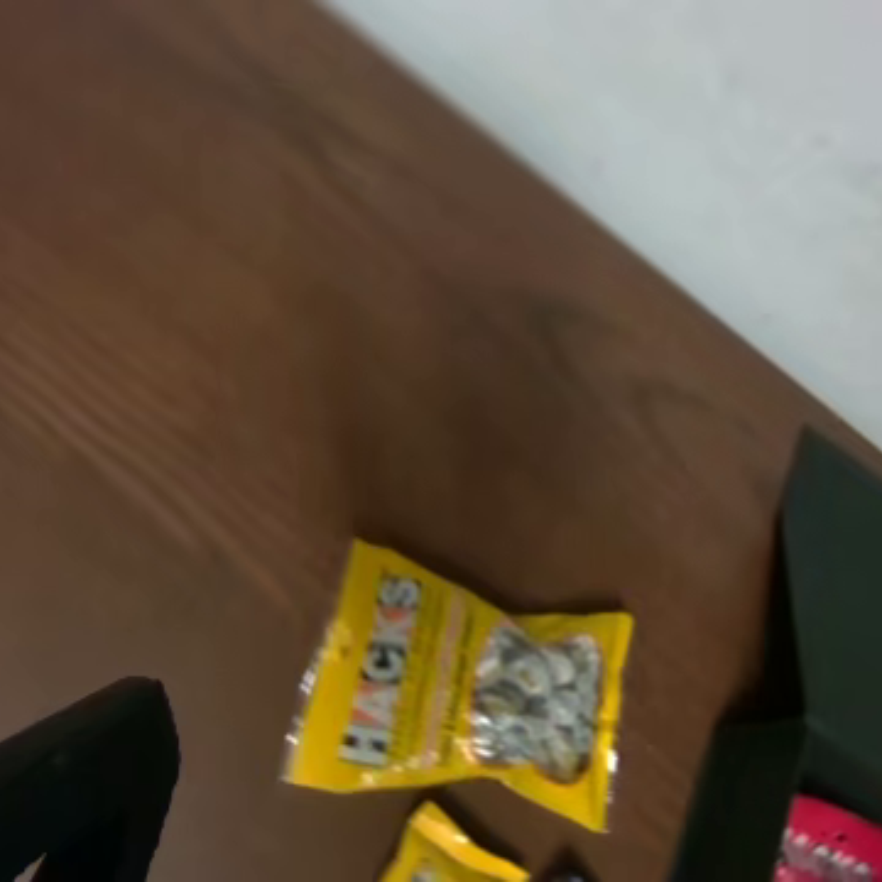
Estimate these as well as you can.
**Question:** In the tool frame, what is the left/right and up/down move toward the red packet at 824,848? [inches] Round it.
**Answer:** right by 6, down by 12

